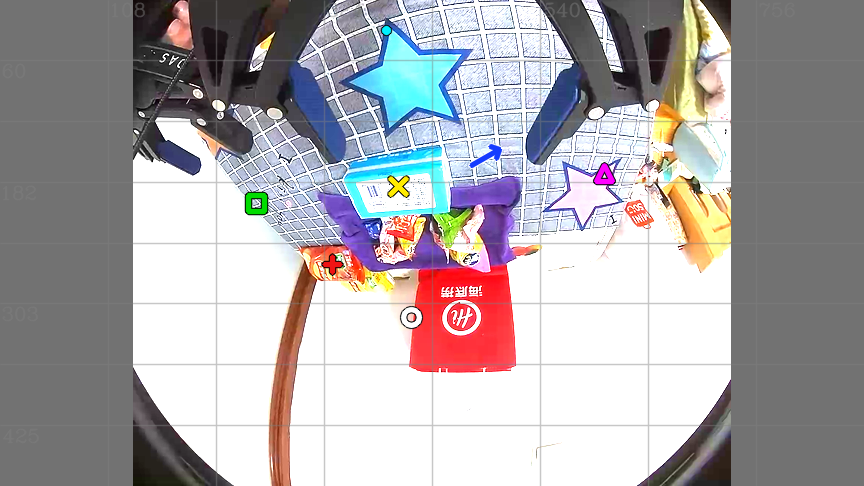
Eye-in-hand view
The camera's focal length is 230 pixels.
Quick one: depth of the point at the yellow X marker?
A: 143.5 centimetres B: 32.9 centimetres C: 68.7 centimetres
B
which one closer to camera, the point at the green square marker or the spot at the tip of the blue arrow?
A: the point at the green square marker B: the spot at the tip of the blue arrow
B
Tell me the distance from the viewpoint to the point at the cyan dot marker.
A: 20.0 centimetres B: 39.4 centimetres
A
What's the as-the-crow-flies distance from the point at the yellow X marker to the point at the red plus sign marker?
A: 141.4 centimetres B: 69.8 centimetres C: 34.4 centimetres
C
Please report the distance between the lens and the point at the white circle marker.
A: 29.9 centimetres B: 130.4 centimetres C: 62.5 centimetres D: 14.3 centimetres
C
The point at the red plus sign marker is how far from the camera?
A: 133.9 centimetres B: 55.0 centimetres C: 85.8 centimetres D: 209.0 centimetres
B
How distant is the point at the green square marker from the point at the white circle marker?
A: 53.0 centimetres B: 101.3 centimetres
A
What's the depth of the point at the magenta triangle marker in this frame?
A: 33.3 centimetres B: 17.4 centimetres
A
